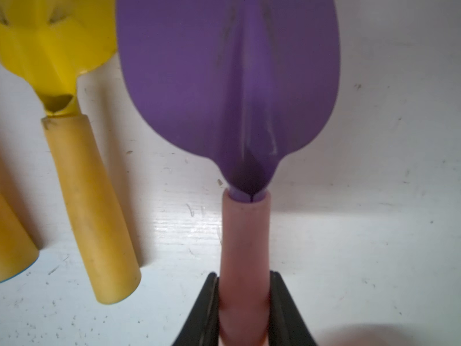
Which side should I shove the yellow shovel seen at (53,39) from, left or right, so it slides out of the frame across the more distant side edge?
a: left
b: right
a
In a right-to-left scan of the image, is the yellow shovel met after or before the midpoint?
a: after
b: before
a
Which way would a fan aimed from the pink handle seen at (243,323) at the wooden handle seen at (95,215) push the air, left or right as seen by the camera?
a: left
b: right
a
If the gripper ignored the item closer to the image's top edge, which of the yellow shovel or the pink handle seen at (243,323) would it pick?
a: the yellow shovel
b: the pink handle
b
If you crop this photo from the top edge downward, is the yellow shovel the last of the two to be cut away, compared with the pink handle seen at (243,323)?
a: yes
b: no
b
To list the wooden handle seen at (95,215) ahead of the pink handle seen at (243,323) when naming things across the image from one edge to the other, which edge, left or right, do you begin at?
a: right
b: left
b
